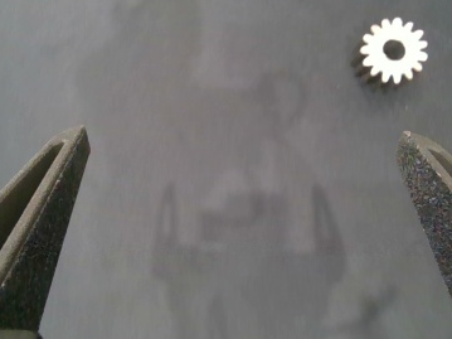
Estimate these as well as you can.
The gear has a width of 39 millimeters.
